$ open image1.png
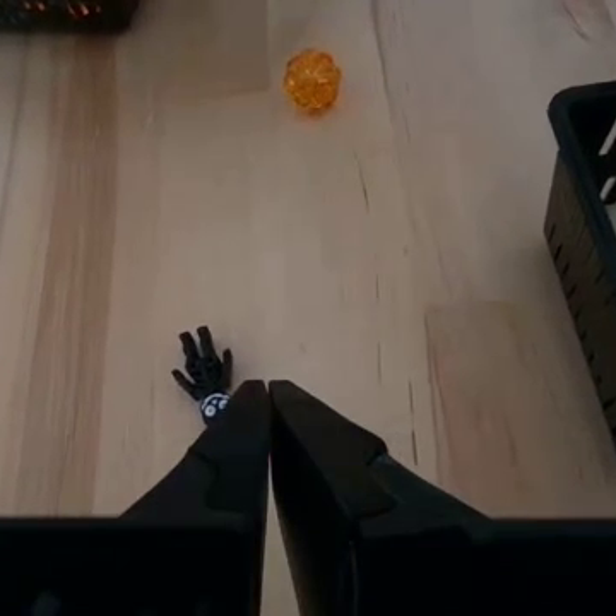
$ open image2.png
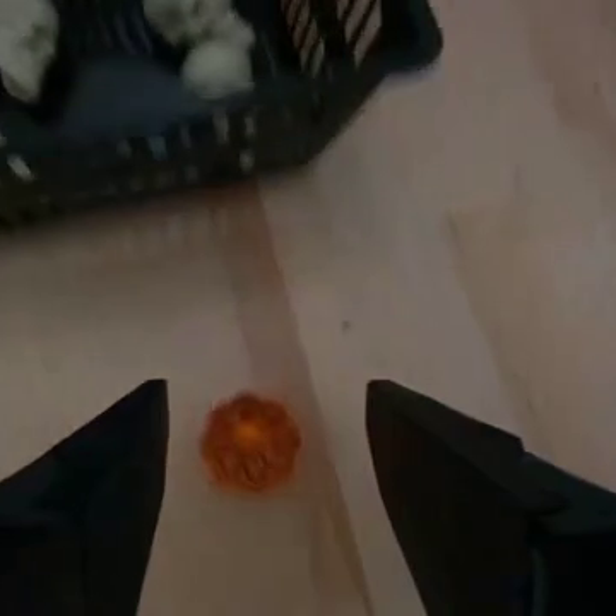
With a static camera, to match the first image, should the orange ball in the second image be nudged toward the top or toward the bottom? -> toward the top
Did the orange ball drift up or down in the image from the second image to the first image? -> up
